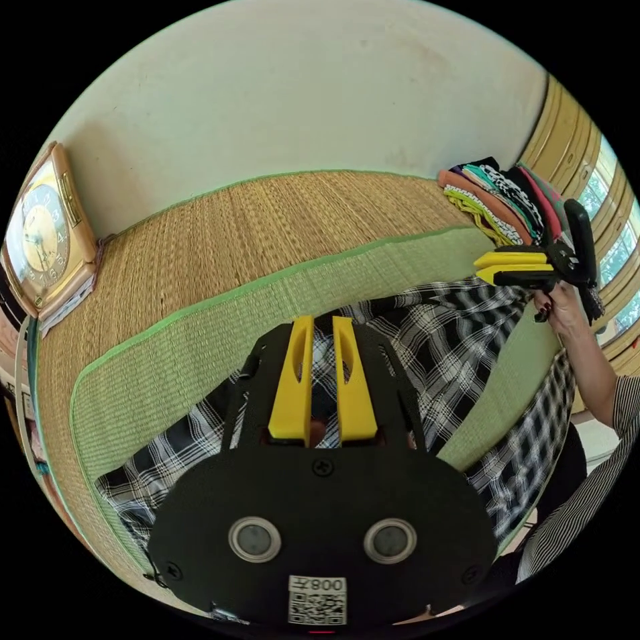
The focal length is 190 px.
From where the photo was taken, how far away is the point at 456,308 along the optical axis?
0.958ft

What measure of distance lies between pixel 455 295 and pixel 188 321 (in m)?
0.464

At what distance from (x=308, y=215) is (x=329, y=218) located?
0.140 ft

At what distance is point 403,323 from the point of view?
10.33 inches

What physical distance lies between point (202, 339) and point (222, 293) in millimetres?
74

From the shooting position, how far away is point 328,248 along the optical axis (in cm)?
32.0

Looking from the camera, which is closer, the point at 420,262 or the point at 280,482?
the point at 280,482

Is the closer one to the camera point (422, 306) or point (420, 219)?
point (422, 306)

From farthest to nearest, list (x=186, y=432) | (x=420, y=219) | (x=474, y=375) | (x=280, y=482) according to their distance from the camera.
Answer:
(x=420, y=219) > (x=474, y=375) > (x=186, y=432) > (x=280, y=482)

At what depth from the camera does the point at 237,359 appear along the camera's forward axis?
0.741 feet

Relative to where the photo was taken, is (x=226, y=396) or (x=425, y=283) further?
(x=425, y=283)

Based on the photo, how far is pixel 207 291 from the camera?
26.1 cm

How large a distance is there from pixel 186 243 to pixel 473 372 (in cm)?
56.4

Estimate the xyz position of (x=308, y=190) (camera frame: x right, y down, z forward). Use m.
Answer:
(-0.030, -0.307, 0.389)

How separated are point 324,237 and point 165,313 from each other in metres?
0.301

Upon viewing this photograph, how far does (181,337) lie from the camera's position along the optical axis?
0.736 ft

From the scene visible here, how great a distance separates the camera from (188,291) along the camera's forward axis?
25.4cm

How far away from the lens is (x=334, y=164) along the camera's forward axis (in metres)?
0.441

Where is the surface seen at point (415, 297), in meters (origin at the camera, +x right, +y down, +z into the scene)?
(0.157, -0.037, 0.285)

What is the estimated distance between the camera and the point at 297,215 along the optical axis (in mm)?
348

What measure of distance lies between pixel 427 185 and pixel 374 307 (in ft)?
2.182

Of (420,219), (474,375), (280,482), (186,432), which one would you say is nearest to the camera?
(280,482)

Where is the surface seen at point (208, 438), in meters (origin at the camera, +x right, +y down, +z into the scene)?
(-0.135, 0.141, 0.177)
